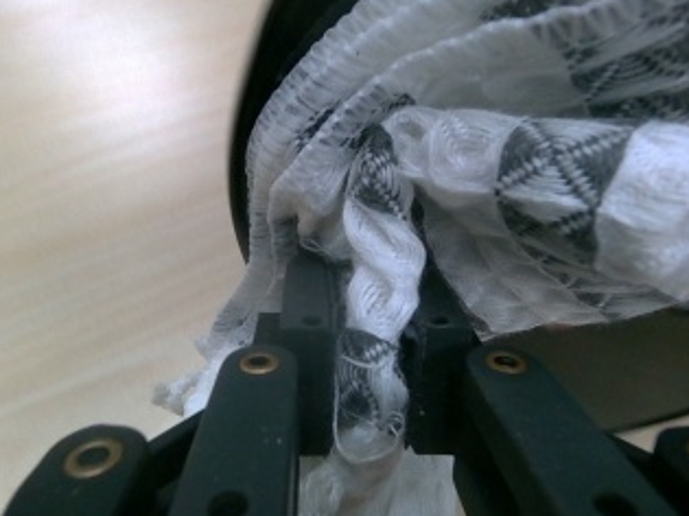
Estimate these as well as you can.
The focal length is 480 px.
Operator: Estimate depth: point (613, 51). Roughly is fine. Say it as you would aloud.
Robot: seven centimetres
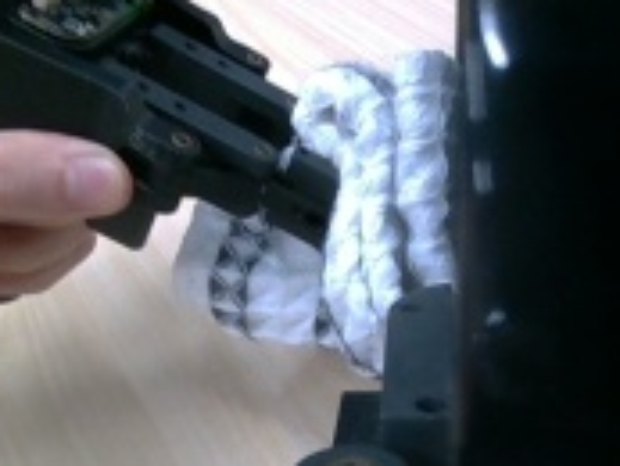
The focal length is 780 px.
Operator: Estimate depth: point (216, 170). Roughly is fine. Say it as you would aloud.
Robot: twenty centimetres
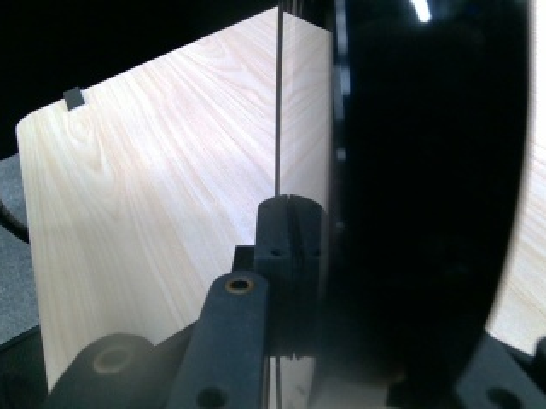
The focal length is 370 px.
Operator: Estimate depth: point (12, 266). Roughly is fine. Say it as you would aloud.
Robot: one hundred sixteen centimetres
